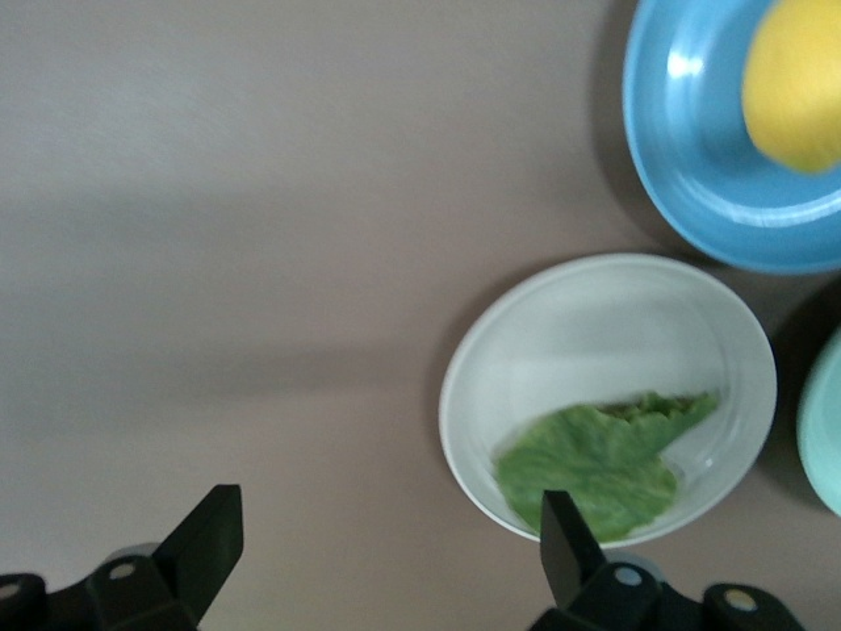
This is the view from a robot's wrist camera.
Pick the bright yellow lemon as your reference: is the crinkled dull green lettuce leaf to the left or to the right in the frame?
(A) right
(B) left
(B)
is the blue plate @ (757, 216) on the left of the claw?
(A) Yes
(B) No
(B)
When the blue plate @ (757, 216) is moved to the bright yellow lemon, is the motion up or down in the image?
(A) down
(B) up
(B)
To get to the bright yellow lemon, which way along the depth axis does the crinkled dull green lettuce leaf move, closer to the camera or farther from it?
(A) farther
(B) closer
(B)
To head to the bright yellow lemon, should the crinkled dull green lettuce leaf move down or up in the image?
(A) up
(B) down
(A)
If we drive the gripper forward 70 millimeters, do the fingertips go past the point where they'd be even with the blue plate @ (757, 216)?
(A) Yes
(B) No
(B)
